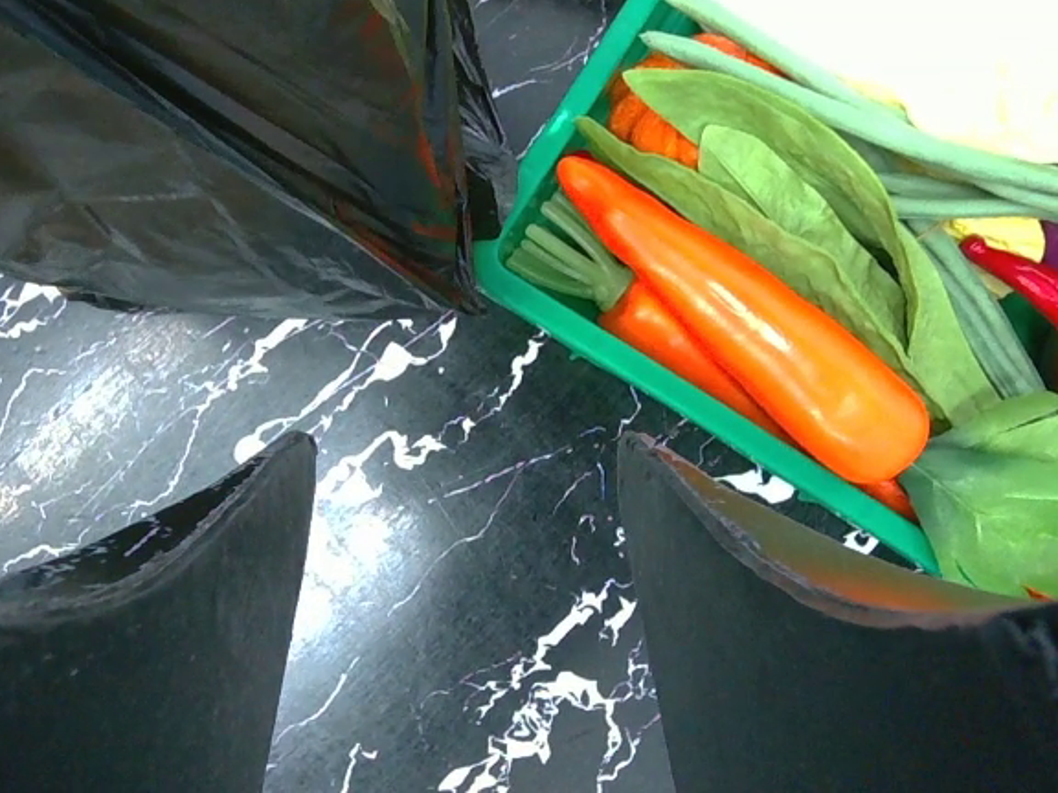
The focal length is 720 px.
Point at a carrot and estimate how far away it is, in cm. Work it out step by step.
Location: (746, 325)
Edge pixels: (559, 164), (912, 464)
Apparent size = sqrt((912 - 559)**2 + (464 - 164)**2) = 463 px
True size ~ 17.4 cm
Distance = focal length * true size / apparent size = 720 * 17.4 / 463 = 27.1 cm
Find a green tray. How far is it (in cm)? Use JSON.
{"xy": [673, 393], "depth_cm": 28.0}
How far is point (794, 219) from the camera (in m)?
0.278
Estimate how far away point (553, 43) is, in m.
0.354
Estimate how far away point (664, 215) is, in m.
0.278
